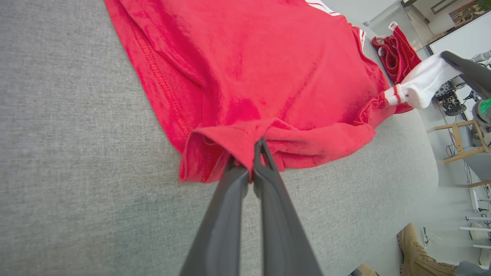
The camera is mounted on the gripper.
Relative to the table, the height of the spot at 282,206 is 9 cm.
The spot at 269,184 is 8 cm above the table.
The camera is 14 cm above the table.
